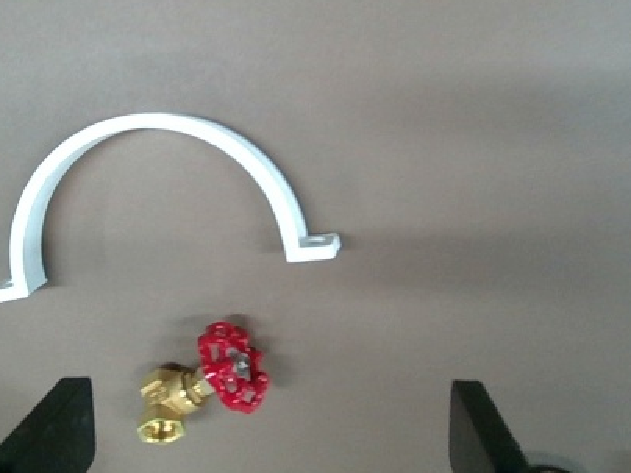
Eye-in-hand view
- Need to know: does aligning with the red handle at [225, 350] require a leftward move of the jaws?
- yes
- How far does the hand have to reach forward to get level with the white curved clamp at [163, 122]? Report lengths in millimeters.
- In the pointing direction, the distance still to close between the jaws and the white curved clamp at [163, 122] is 166mm.
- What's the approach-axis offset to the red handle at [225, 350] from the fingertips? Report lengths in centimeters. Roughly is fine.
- Along where the gripper points, the separation between its tips and the red handle at [225, 350] is 16cm.
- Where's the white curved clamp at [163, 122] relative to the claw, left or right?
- Relative to the end effector, the white curved clamp at [163, 122] falls on the left.
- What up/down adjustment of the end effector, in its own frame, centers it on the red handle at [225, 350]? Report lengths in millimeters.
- The TCP, moving up or down in the tool frame to center on the red handle at [225, 350], needs to go 41mm down.
